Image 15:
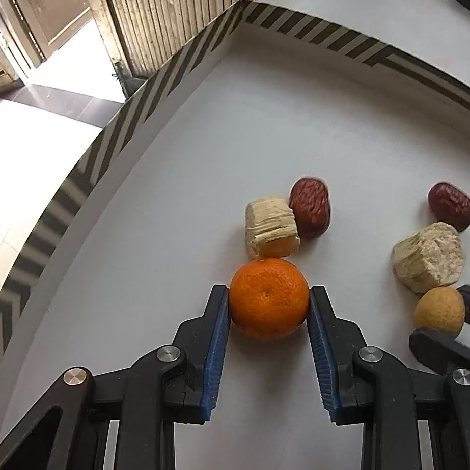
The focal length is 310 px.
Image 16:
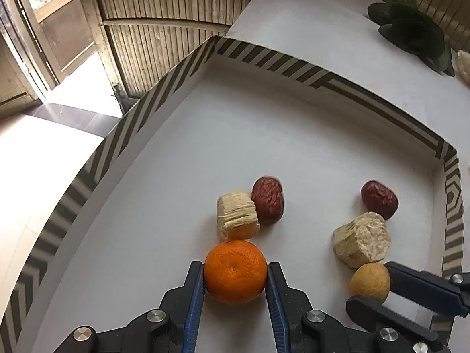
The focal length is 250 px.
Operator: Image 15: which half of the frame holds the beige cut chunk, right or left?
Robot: right
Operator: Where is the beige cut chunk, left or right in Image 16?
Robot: right
